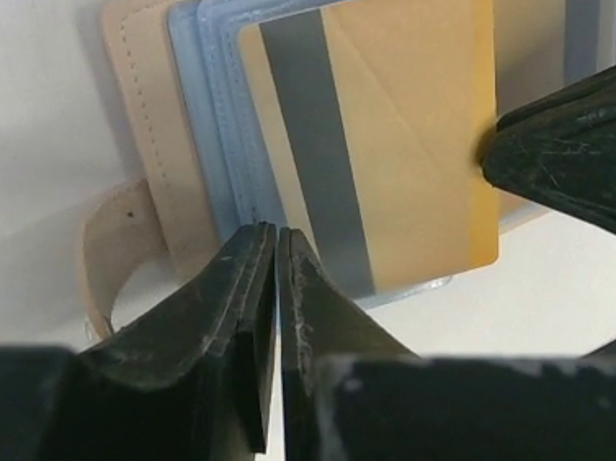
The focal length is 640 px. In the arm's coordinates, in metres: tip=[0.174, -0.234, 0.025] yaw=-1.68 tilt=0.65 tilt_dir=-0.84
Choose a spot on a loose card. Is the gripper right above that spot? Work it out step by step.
Loose card: at (392, 143)
Going straight down, the gripper lands at: (249, 206)
Offset right in the picture ~ 0.031 m
Offset up in the picture ~ 0.018 m
Picture right, in the arm's axes = (cos(yaw), sin(yaw)) = (cos(-1.68), sin(-1.68)) = (-0.109, -0.994)
Picture up, in the arm's axes = (-sin(yaw), cos(yaw)) = (0.994, -0.109)
Move = offset right * picture right + offset up * picture up = 0.031 * (-0.109, -0.994) + 0.018 * (0.994, -0.109) = (0.015, -0.033) m
Goal = tip + move = (0.174, -0.234) + (0.015, -0.033) = (0.189, -0.267) m
Length of the move = sqrt(0.015**2 + (-0.033)**2) = 0.036 m
Lined up (within 0.02 m)? 0.036 >= 0.02, so no
